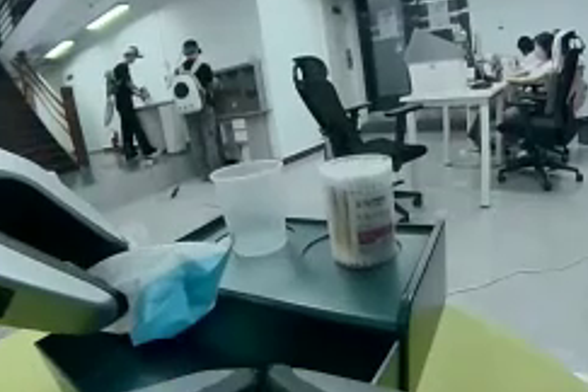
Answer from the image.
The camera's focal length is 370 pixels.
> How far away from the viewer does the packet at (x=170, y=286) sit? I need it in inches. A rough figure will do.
6 inches, roughly.
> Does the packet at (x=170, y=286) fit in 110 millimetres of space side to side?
Yes
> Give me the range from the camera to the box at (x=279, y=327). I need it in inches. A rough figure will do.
It's roughly 10 inches from the lens.
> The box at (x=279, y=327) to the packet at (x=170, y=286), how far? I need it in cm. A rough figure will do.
The distance is about 12 centimetres.
